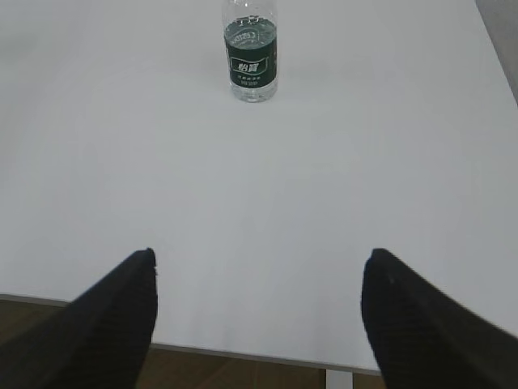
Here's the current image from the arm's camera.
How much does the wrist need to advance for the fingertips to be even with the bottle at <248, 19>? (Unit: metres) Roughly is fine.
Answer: 0.34
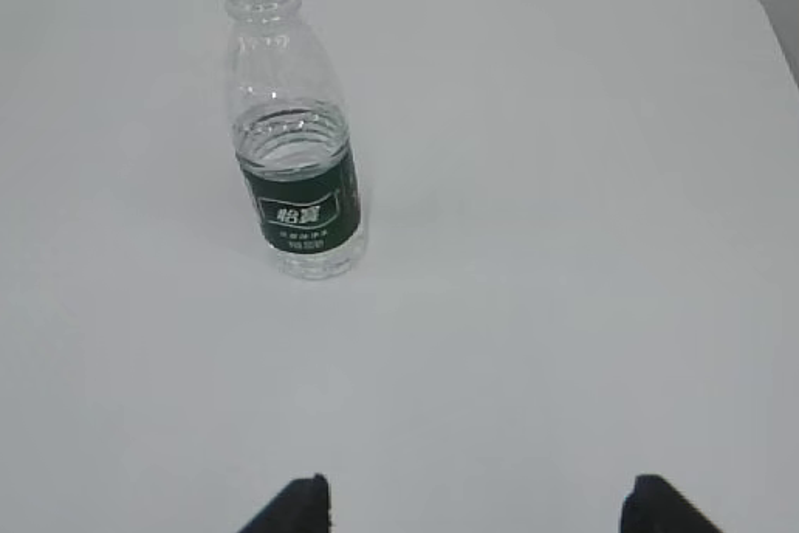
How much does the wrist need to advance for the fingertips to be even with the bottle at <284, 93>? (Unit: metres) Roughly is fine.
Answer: 0.28
